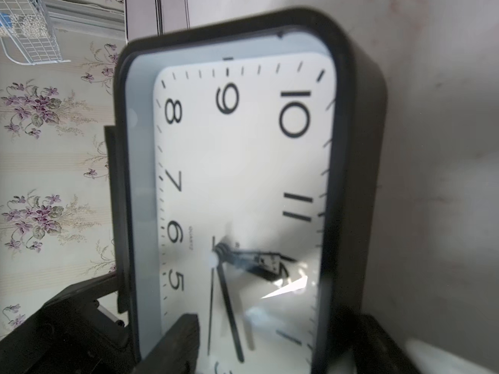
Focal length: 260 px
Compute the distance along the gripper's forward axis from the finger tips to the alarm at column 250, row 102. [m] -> It's 0.024 meters.
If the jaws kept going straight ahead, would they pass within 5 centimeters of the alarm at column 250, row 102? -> No
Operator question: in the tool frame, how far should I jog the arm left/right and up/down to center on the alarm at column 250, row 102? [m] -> Shift 0.008 meters left and 0.072 meters up.
